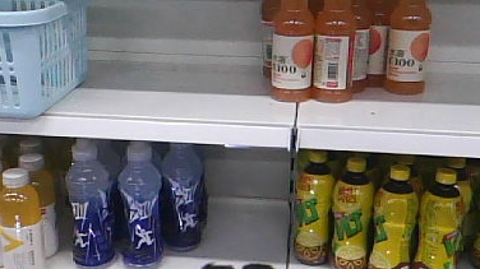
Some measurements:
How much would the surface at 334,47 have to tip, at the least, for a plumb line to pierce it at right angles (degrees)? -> 82
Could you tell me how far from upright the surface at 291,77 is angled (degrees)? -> 4
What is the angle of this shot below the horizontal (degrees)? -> 26
